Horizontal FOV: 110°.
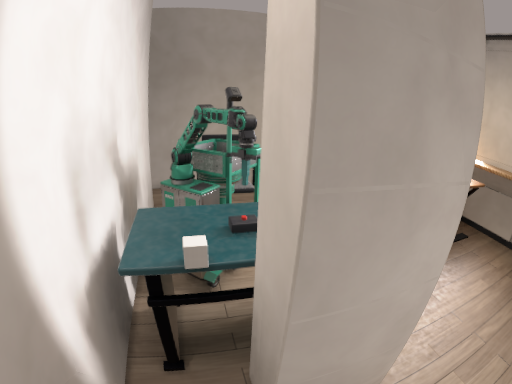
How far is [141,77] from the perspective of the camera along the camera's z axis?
2.317 metres

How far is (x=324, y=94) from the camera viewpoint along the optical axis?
0.469m

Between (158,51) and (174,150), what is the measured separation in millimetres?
2502

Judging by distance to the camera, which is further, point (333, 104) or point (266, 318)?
point (266, 318)

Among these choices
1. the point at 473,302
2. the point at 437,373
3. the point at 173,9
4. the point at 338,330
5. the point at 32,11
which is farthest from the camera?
the point at 173,9

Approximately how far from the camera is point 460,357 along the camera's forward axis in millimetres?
1133

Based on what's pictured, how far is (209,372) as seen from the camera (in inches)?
47.51

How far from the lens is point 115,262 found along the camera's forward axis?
4.414 feet

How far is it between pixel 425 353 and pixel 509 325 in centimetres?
96.3

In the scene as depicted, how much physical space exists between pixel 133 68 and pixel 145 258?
1.691 meters

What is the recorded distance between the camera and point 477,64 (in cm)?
55.1

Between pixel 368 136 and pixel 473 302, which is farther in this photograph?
pixel 473 302

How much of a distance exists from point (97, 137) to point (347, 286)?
4.114 feet

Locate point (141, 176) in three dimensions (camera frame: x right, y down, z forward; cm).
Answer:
(-113.5, -15.4, 246.6)

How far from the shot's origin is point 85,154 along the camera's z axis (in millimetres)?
979

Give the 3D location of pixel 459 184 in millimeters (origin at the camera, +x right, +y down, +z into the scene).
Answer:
(651, -24, 677)

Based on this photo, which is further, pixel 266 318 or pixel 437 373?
pixel 437 373

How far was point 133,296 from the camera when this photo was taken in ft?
5.449

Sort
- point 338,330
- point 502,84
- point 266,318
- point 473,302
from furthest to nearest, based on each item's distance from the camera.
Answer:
point 502,84 → point 473,302 → point 266,318 → point 338,330

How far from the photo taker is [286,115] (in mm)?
591

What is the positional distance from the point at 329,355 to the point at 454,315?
5.029 ft

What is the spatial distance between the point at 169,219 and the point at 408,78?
1232 millimetres

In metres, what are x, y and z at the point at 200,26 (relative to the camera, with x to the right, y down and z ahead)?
(-0.811, -2.418, 3.308)
